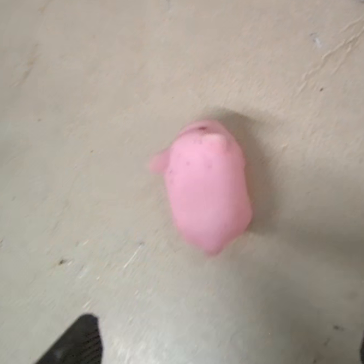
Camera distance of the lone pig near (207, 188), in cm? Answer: Looking through the camera, the lone pig near (207, 188) is about 13.1 cm away.
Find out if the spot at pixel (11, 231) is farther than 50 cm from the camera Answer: no
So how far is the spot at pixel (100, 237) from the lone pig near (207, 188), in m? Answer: Taking depth into account, the spot at pixel (100, 237) and the lone pig near (207, 188) are 0.068 m apart.
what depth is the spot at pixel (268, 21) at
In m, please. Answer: The spot at pixel (268, 21) has a depth from the camera of 0.155 m.
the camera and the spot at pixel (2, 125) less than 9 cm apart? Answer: no
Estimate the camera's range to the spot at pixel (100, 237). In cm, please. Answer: Looking through the camera, the spot at pixel (100, 237) is about 17.8 cm away.
